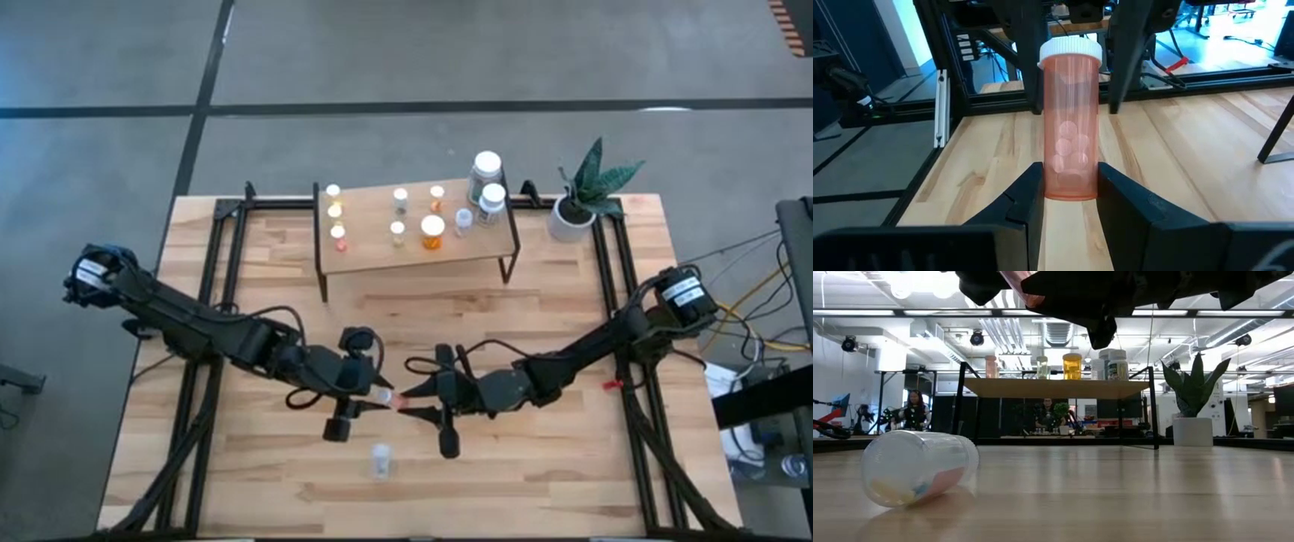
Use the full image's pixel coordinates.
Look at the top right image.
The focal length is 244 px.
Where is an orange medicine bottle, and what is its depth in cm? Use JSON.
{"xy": [1069, 136], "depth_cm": 9.2}
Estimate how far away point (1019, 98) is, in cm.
54.7
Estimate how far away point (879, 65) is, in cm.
321.0
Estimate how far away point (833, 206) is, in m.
1.551
